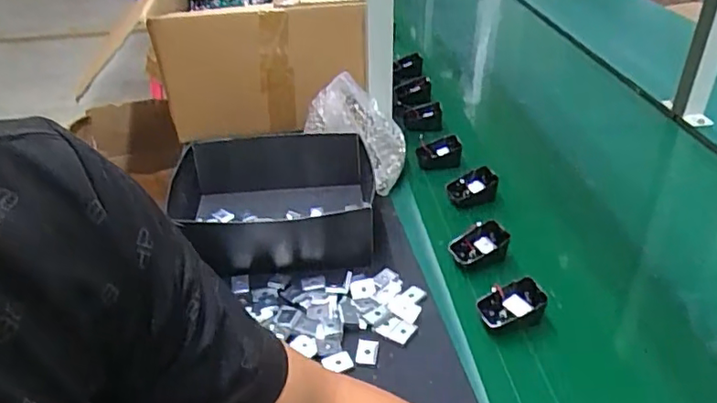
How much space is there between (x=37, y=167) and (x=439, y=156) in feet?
2.338

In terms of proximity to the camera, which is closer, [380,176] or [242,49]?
[380,176]

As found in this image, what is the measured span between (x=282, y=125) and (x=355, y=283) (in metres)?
0.433

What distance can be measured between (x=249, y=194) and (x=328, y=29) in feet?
0.968

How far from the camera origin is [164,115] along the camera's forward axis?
1.626m

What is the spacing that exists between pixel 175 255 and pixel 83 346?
6.4cm

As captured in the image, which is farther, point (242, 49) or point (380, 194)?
point (242, 49)

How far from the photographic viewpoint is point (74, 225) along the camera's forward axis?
0.255m

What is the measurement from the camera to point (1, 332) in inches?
9.11

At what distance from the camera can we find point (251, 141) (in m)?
0.818

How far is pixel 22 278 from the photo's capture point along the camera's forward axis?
23.6 cm

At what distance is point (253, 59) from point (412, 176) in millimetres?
315

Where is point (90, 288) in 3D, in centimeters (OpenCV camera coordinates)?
(-11.8, 3.8, 25.8)

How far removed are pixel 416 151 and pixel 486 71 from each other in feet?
5.756

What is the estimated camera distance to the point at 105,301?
268 millimetres

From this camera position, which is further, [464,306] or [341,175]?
[341,175]

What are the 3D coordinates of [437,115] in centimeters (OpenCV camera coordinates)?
(13.7, -14.9, 101.7)

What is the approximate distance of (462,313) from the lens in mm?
644

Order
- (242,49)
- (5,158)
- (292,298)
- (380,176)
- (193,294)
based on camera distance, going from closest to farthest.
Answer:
1. (5,158)
2. (193,294)
3. (292,298)
4. (380,176)
5. (242,49)

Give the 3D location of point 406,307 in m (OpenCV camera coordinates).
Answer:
(0.052, 0.114, 0.634)

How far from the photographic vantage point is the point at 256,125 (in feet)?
3.330

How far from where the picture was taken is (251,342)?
350 mm

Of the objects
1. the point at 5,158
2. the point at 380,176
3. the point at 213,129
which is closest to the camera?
the point at 5,158
